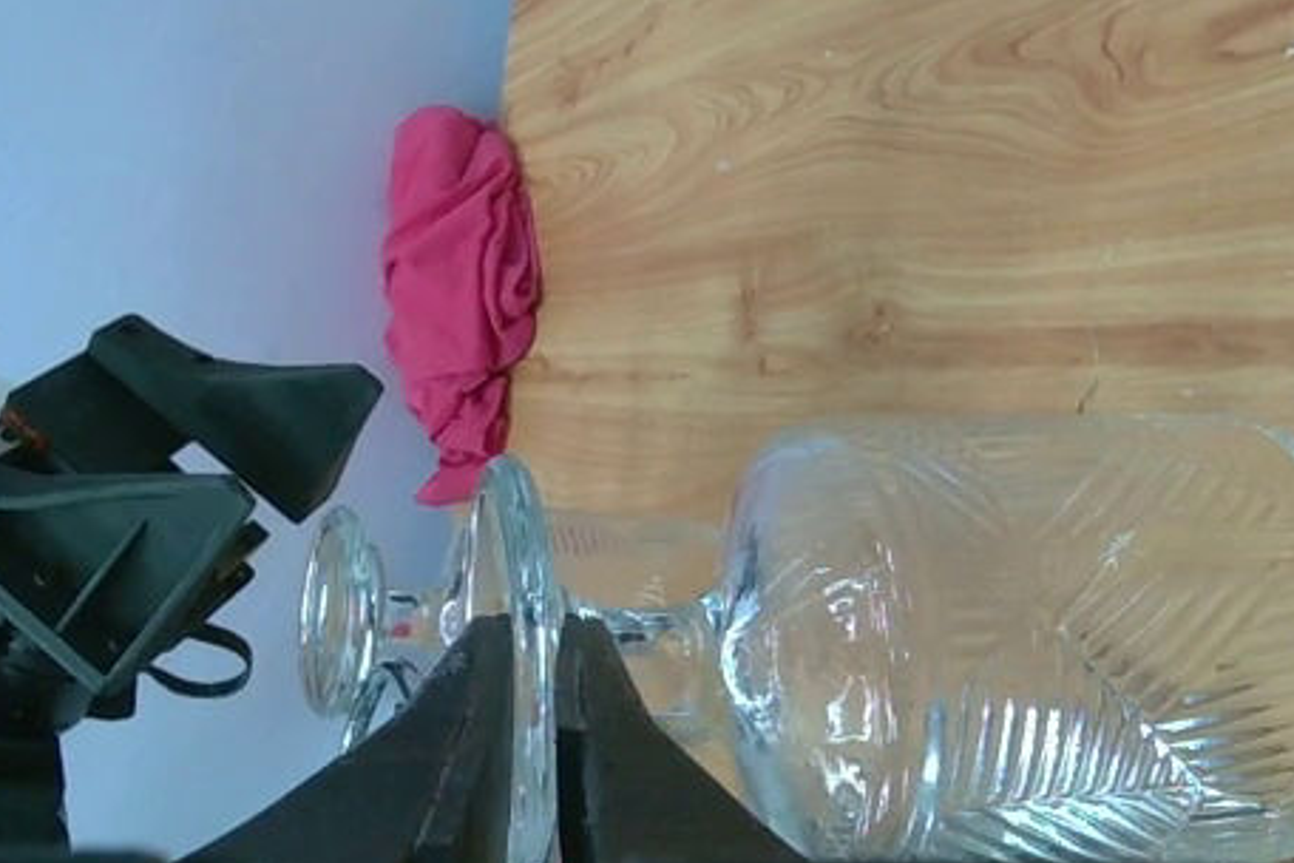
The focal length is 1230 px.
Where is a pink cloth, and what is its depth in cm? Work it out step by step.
Pixel: (461, 254)
Edge pixels: (461, 112), (461, 501)
Span in the image = 501 - 112 = 389 px
Physical span ≈ 26.1 cm
Depth = focal length · physical span / span in the image = 1230 · 26.1 / 389 = 82.5 cm
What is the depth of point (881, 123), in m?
0.504
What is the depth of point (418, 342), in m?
0.823
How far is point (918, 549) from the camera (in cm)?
16.6
